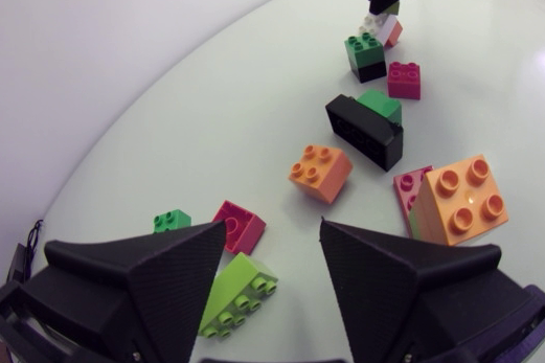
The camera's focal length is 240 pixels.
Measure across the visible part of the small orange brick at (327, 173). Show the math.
True size ≈ 3.6 cm
Edges: (301, 156), (343, 184)
Size in the image = sqrt((343 - 301)^2 + (184 - 156)^2) = 50 px
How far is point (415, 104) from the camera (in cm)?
18.3
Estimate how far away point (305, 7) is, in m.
0.422
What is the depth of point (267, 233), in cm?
17.4
